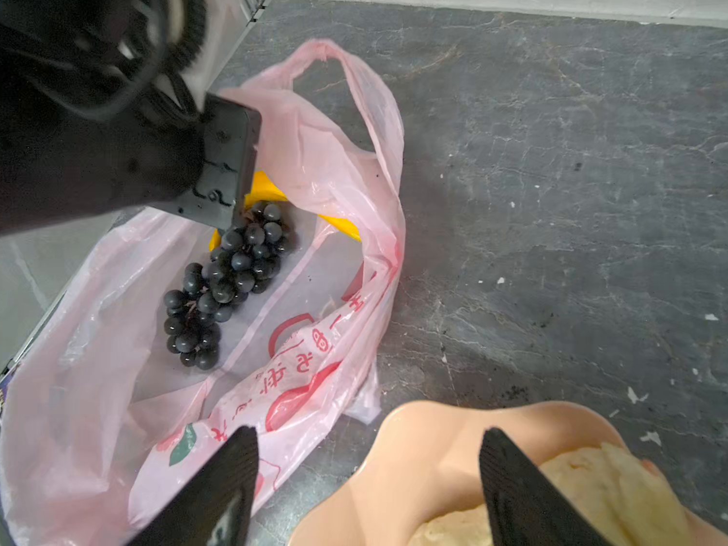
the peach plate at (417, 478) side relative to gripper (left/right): Right.
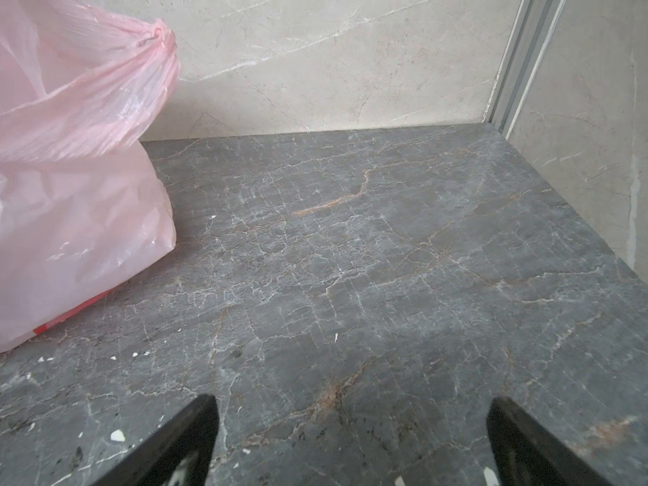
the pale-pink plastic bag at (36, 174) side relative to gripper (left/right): Left.
